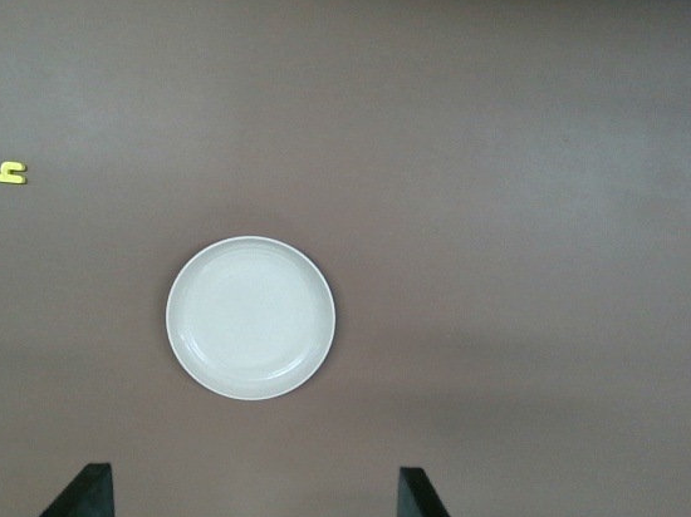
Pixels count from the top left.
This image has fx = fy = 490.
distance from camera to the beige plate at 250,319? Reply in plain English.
About 59.2 centimeters.
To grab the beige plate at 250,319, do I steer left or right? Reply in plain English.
Left, judging by the image.
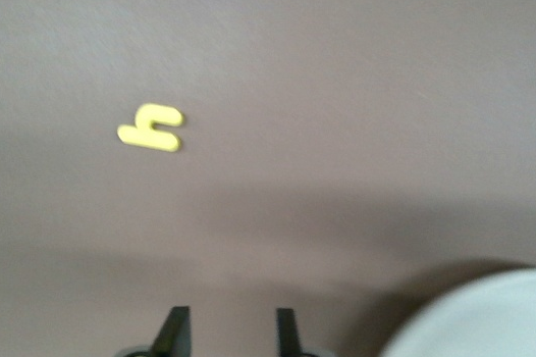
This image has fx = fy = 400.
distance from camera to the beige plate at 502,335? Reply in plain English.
About 24.1 centimeters.
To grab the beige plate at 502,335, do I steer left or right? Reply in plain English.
Right, judging by the image.
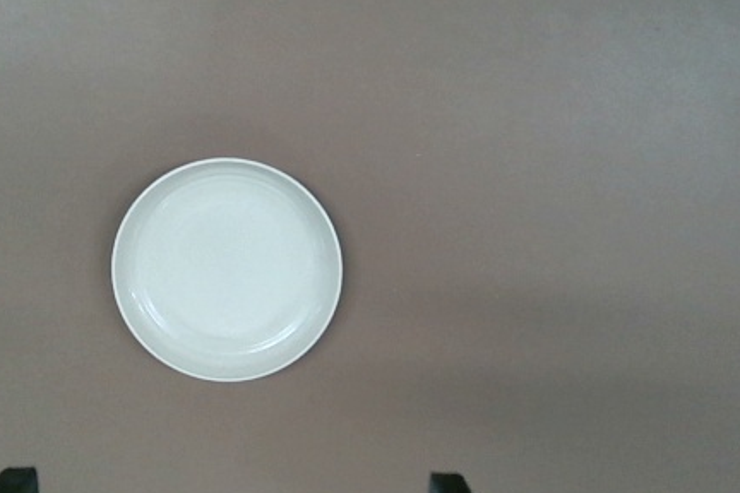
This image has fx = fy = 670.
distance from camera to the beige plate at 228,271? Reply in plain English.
About 59.3 centimeters.
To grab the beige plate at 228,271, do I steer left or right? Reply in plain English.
Left, judging by the image.
